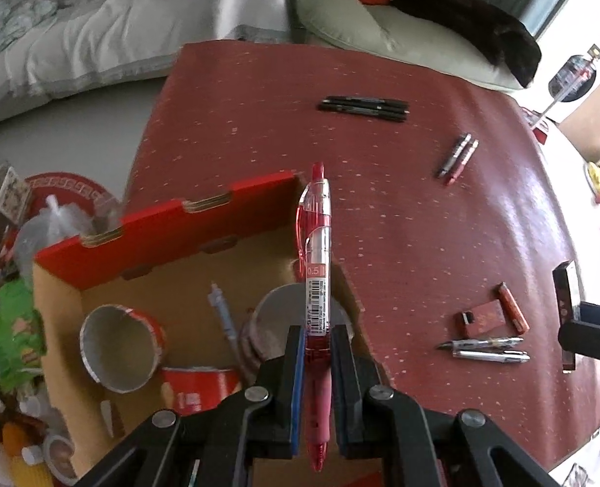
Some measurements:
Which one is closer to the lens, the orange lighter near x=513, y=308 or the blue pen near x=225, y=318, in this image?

the blue pen

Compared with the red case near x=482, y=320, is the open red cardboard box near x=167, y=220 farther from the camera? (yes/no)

no

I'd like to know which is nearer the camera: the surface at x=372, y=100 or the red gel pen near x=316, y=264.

the red gel pen near x=316, y=264

